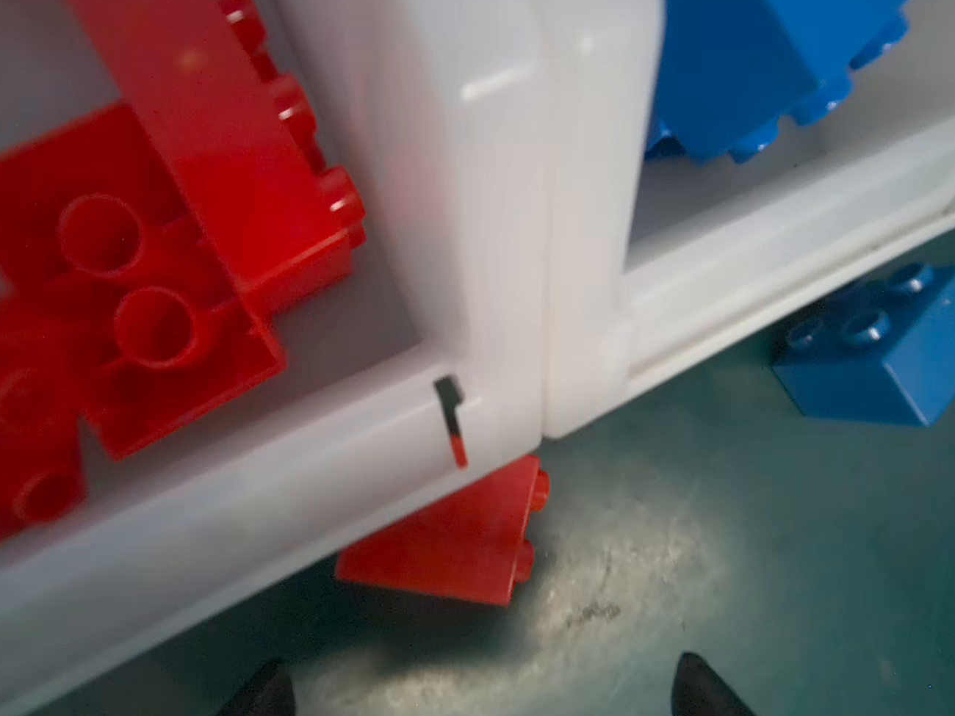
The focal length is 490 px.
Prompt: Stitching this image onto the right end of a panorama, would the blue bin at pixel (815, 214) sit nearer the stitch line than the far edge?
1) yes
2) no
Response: 2

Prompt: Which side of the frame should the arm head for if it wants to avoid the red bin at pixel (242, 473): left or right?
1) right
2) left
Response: 1

